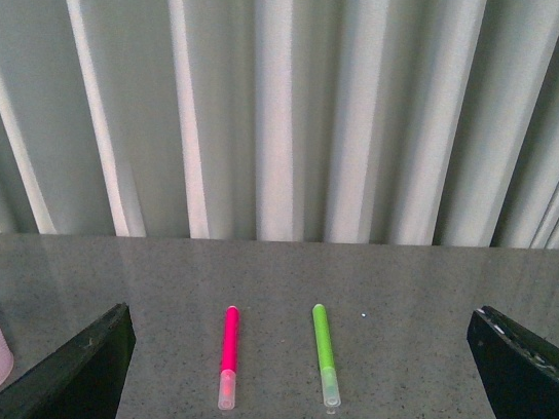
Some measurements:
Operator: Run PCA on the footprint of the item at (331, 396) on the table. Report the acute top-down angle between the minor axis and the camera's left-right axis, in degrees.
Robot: Around 2°.
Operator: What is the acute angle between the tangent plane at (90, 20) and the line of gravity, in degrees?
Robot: Around 3°.
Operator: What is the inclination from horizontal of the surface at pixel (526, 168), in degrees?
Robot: Around 84°.
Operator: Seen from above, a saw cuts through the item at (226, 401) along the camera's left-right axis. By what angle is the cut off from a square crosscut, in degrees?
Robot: Around 3°.
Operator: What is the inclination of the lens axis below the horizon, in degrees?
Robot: Around 26°.
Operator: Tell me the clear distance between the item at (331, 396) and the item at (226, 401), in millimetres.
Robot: Around 85 mm.
